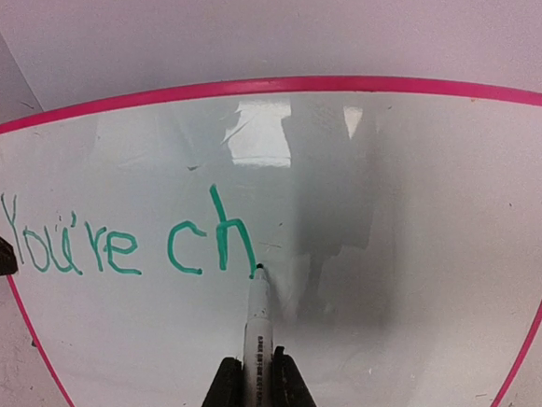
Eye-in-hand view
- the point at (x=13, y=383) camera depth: 270 mm
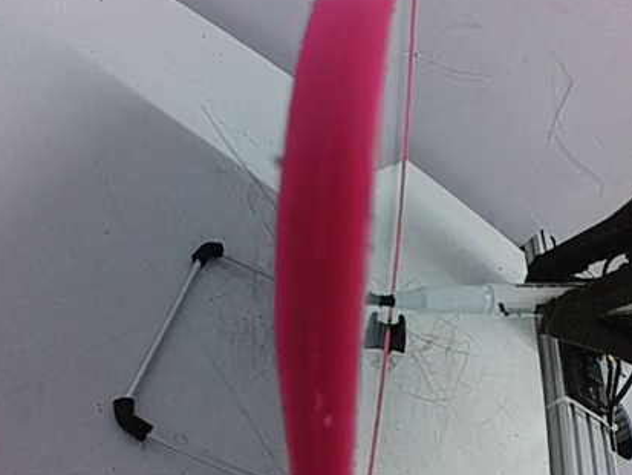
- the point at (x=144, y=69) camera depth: 481 mm
